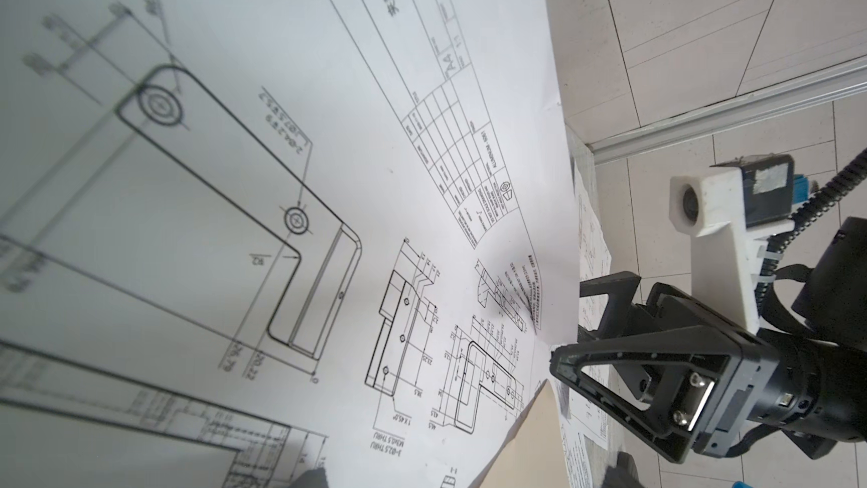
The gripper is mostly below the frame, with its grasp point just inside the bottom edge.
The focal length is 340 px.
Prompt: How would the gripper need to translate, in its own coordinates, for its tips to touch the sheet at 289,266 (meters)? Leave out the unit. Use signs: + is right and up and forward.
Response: (-0.050, 0.050, 0.029)

